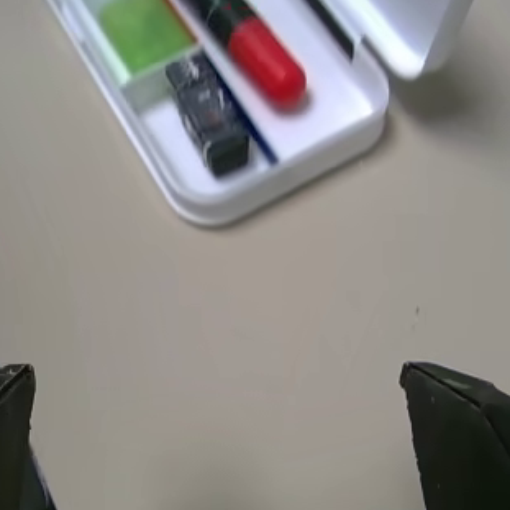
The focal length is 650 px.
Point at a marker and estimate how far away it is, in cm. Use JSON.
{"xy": [223, 10], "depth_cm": 23.7}
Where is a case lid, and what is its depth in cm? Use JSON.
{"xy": [405, 5], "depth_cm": 20.6}
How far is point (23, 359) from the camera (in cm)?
22.1
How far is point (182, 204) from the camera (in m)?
0.228
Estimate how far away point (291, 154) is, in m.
0.228
